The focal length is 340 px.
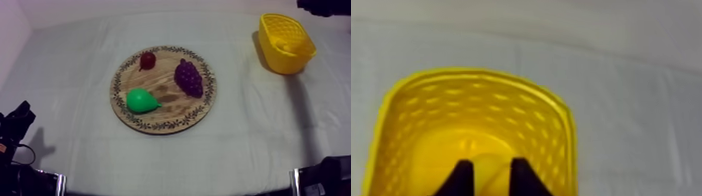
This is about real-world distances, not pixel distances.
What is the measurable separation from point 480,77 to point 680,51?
360 mm

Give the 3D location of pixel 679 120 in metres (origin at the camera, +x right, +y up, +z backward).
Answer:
(0.233, -0.033, -0.471)

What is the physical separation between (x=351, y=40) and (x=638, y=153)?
41.7 centimetres

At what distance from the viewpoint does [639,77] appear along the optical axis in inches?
19.33

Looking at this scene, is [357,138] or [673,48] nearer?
[357,138]

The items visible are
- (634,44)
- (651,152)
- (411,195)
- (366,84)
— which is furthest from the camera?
(634,44)

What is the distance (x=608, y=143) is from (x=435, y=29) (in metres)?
0.280

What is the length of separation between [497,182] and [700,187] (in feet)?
0.969

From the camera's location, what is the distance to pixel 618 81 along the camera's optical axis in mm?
476

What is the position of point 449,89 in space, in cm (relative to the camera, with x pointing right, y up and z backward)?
(-7.6, 0.8, -32.4)

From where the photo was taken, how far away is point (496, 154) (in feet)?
1.243

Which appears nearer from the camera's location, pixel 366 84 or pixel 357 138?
pixel 357 138

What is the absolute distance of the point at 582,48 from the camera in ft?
1.608

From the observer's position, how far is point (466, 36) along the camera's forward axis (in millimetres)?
452

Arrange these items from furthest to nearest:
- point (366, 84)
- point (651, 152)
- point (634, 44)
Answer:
point (634, 44) > point (651, 152) > point (366, 84)

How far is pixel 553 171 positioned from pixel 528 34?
222 mm

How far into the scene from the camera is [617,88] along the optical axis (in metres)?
0.470

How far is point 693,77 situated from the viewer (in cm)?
52.3

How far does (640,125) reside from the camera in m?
0.450

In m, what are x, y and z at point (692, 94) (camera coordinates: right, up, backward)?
(0.274, 0.008, -0.504)

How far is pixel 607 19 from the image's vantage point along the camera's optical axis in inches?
18.00

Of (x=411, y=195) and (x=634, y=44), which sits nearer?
(x=411, y=195)

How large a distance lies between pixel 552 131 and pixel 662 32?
26.8 centimetres
